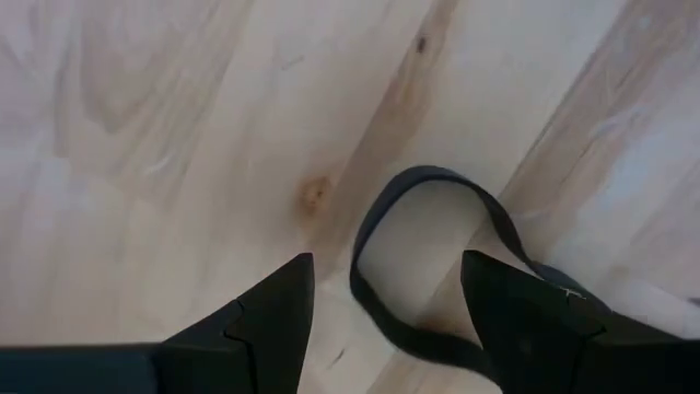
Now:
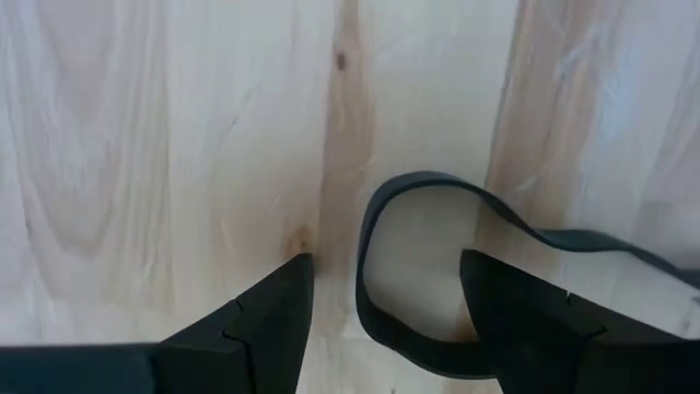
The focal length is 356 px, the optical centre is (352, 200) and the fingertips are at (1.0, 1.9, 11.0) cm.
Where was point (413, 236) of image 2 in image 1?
[417, 223]
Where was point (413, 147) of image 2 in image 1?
[451, 145]
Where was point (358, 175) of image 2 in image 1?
[394, 149]
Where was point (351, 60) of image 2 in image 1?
[430, 47]
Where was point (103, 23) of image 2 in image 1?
out of view
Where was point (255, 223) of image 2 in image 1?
[281, 160]
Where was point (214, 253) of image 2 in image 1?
[233, 172]
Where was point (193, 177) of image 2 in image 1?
[240, 97]
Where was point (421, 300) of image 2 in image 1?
[399, 280]
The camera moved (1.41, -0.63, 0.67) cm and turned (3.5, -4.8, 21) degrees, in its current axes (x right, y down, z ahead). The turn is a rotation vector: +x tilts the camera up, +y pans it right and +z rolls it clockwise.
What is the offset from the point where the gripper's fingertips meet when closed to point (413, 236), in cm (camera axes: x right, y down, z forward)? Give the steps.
Match in image 1: (417, 223)
Lens distortion: small
Without the rotation = (417, 223) rotated by (-3.5, 4.8, -21) degrees = (456, 214)
Shift in x = 456 - 413 = 43 px
Pixels from centre = 456 - 352 = 104 px
Depth = (focal length * move right - pixels from centre * move ahead) / shift = (356 * 1.41 - 104 * 0.67) / 43 = (501.96 - 69.68) / 43 = 432.28 / 43 = 10.1 cm
Right of the camera = (x - centre x) * depth / focal length = (413 - 352) * 10.1 / 356 = 1.7 cm
Down from the camera = (y - centre y) * depth / focal length = (236 - 200) * 10.1 / 356 = 1.0 cm
Offset = (right, down, depth) - fingertips = (1.7, 1.0, 10.1) - (1.0, 1.9, 11.0) = (0.7, -0.9, -0.9) cm
Between the fingers? maybe
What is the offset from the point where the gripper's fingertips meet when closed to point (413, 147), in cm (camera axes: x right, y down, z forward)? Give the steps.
Match in image 1: (451, 145)
Lens distortion: small
Without the rotation = (451, 145) rotated by (-3.5, 4.8, -21) degrees = (459, 128)
Shift in x = 459 - 413 = 46 px
Pixels from centre = 459 - 352 = 107 px
Depth = (focal length * move right - pixels from centre * move ahead) / shift = (356 * 1.41 - 107 * 0.67) / 46 = (501.96 - 71.69) / 46 = 430.27 / 46 = 9.4 cm
Right of the camera = (x - centre x) * depth / focal length = (413 - 352) * 9.4 / 356 = 1.6 cm
Down from the camera = (y - centre y) * depth / focal length = (147 - 200) * 9.4 / 356 = -1.4 cm
Offset = (right, down, depth) - fingertips = (1.6, -1.4, 9.4) - (1.0, 1.9, 11.0) = (0.6, -3.3, -1.6) cm
Between the fingers? no
